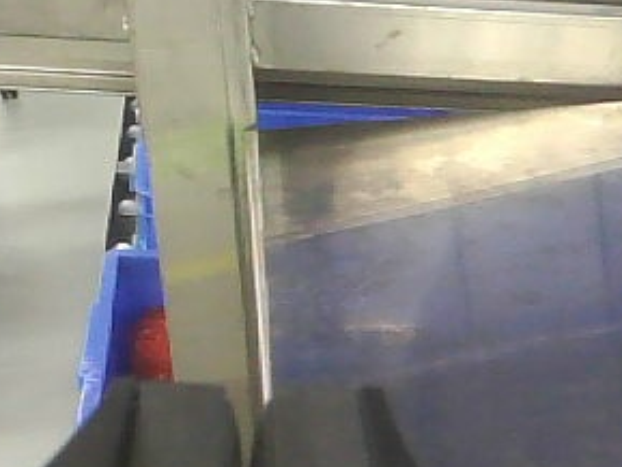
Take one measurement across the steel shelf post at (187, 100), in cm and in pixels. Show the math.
True span ~ 6.4 cm
Edge pixels: (140, 105), (256, 93)
Span in pixels = sqrt((256 - 140)**2 + (105 - 93)**2) = 117 px
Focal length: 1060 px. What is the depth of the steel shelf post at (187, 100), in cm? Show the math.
Depth = focal length * true span / span in pixels = 1060 * 6.4 / 117 = 58.0 cm
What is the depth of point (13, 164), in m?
2.676
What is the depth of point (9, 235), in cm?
230.3
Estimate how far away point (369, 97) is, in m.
0.615
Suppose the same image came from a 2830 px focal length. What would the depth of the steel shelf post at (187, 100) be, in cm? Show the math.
Depth = focal length * true span / span in pixels = 2830 * 6.4 / 117 = 154.8 cm
